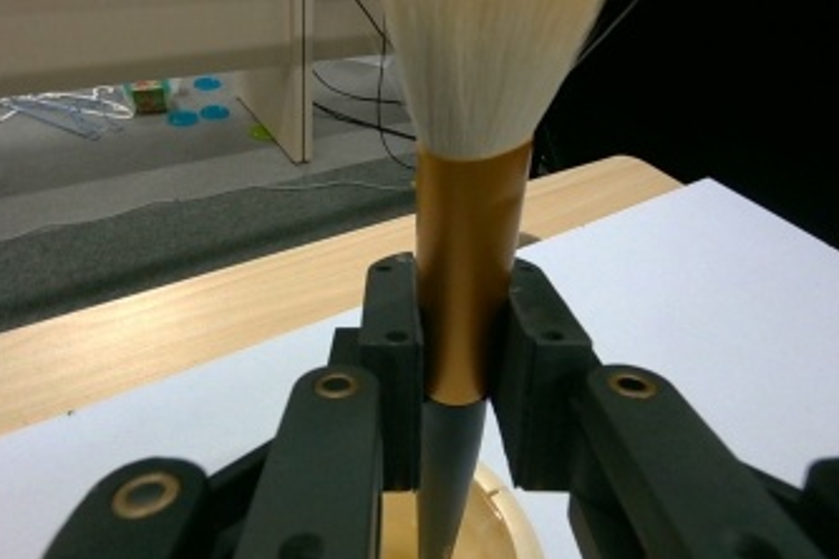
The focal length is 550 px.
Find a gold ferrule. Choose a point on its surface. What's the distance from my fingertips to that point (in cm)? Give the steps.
Where the fingertips would meet: at (451, 298), depth ≈ 11.4 cm
Gold ferrule: at (469, 192), depth ≈ 7.7 cm
Ahead = object depth - fingertip depth = 7.7 - 11.4 = -3.7 cm
Right of the fingertips ≈ -0.1 cm
Down from the fingertips ≈ -1.7 cm
Distance = √(ahead² + right² + down²) = √((-3.7)² + (-0.1)² + (-1.7)²) = 4.1 cm
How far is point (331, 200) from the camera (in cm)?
169.1
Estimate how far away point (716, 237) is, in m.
0.487
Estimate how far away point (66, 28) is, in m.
1.244
